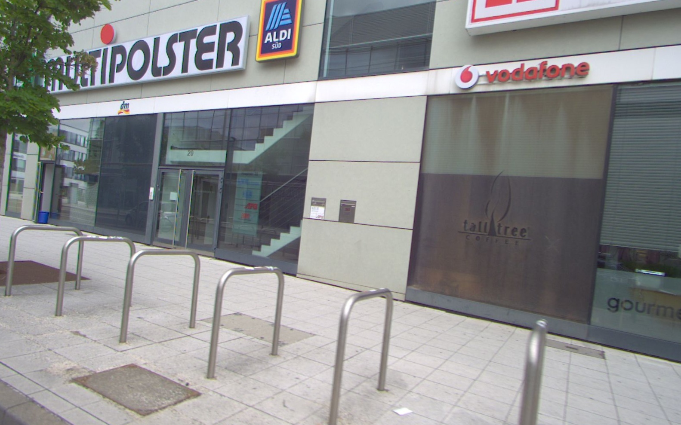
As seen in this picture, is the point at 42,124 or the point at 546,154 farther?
the point at 546,154

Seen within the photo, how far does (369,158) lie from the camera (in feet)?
28.4

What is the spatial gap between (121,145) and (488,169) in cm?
1108

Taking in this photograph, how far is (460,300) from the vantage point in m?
7.50

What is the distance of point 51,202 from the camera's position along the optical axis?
16159mm

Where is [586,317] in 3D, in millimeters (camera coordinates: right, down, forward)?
(3804, 1565, 6573)

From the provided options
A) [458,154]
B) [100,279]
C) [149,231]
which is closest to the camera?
[100,279]

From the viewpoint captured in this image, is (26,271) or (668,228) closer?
(668,228)

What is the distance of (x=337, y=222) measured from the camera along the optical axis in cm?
898

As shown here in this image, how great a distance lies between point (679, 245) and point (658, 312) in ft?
3.15

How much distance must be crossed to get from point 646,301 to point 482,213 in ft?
8.70

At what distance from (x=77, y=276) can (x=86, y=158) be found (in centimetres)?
1460

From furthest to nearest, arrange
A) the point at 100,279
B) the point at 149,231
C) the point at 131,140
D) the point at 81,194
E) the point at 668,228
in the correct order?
the point at 81,194 > the point at 131,140 > the point at 149,231 > the point at 100,279 > the point at 668,228

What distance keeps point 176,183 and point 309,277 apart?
595 centimetres

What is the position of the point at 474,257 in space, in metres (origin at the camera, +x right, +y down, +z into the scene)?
(2.36, 0.78, 7.52)

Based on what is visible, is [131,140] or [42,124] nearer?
[42,124]

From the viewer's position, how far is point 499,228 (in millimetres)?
7331

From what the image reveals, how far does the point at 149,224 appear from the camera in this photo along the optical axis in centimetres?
1207

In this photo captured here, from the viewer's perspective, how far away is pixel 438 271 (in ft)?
25.6

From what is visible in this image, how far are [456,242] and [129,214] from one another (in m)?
9.89

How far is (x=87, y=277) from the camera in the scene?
7.00m

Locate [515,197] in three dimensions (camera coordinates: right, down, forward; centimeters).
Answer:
(295, -24, 726)

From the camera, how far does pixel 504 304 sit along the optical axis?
7.17 meters
